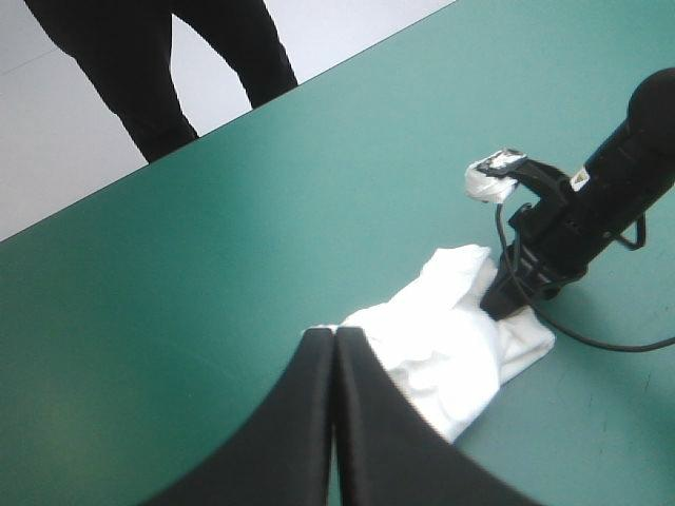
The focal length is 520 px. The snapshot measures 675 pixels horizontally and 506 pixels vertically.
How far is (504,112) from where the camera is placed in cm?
62.7

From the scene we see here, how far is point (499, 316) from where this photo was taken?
0.483 m

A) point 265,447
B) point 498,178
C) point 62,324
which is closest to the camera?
point 265,447

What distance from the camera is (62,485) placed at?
475mm

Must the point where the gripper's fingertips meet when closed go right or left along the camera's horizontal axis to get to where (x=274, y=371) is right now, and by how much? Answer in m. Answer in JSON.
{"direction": "left", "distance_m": 0.058}

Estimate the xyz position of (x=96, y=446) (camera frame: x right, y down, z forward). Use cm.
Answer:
(-21.9, 20.4, 48.9)

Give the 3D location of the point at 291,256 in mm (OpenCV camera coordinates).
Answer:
(-45, 32, 565)

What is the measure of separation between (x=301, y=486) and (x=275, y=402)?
0.077 feet

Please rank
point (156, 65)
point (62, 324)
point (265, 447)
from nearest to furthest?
point (265, 447) < point (62, 324) < point (156, 65)

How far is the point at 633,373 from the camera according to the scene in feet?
1.490

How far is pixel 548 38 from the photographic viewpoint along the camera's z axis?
2.232 ft

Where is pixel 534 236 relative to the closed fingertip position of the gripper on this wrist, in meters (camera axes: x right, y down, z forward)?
(0.159, -0.024, 0.300)

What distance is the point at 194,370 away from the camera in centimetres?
51.3

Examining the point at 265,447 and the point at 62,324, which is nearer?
the point at 265,447

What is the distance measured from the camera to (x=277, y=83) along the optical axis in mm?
1192

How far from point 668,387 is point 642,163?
0.738 feet

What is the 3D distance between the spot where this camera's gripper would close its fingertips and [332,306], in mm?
410

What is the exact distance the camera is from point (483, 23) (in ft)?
2.334

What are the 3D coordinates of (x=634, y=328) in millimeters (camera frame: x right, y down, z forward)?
(271, 91, 474)

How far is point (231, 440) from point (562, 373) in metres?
0.455

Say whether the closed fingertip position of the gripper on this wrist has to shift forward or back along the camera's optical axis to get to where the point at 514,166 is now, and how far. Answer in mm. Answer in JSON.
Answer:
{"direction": "forward", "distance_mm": 278}

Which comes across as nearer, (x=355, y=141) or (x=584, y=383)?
(x=584, y=383)

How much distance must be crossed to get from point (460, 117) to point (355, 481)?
2.003 ft

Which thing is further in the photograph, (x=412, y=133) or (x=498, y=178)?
(x=412, y=133)

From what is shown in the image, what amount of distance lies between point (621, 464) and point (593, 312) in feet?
0.425

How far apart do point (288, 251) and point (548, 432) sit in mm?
300

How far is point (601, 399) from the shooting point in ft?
1.466
